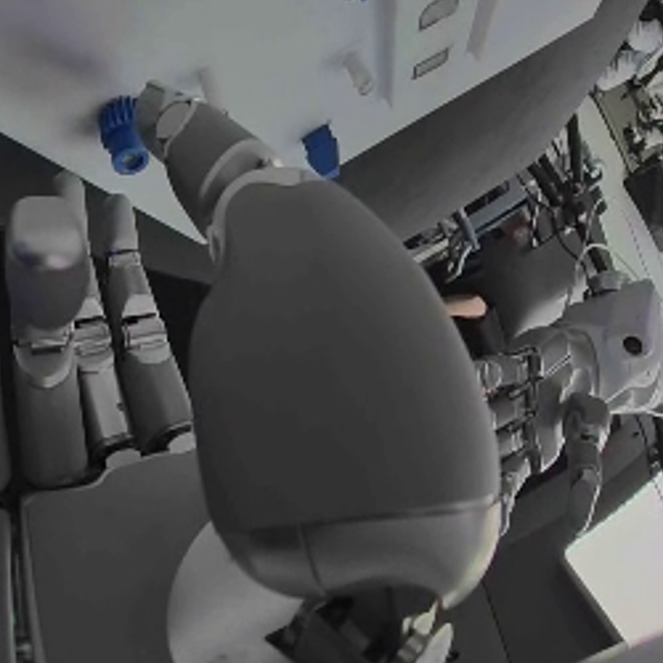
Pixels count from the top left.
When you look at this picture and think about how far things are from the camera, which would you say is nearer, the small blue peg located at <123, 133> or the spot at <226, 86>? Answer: The small blue peg located at <123, 133>.
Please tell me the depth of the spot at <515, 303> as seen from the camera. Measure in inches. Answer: 64.8 in.
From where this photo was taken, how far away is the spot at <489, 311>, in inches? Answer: 71.3 in.
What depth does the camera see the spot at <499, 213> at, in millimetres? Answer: 1419 mm.
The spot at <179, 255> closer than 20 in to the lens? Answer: Yep.
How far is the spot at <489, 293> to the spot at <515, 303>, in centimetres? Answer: 14.7 cm.
